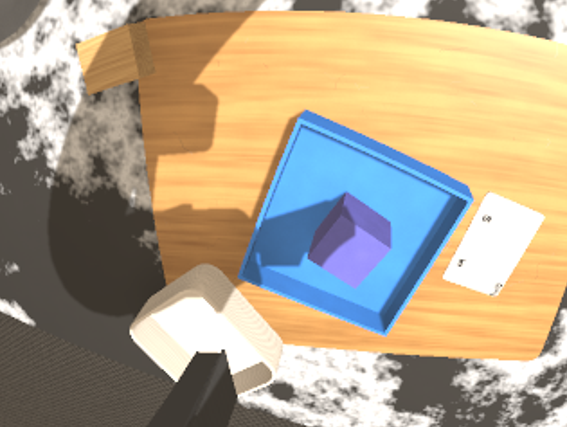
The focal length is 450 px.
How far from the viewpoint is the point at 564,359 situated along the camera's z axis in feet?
1.198

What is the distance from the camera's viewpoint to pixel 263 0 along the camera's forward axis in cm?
29.4

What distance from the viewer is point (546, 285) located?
336 mm

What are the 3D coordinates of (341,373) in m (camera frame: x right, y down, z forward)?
(0.055, 0.159, 0.425)

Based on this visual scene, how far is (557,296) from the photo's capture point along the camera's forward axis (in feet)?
1.109

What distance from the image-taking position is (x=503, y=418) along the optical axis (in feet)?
1.359

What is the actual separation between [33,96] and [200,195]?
0.186 metres

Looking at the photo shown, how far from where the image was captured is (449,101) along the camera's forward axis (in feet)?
0.969

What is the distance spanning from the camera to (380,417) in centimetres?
44.3

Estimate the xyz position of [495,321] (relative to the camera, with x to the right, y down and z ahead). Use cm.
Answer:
(18.9, 9.5, 36.2)

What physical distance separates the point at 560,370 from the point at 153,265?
41.6cm

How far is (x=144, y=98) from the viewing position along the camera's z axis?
13.42 inches

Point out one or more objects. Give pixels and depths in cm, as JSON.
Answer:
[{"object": "tray", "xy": [375, 186], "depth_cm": 33.1}, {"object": "card", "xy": [492, 244], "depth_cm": 33.1}, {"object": "block", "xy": [350, 240], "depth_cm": 30.6}]
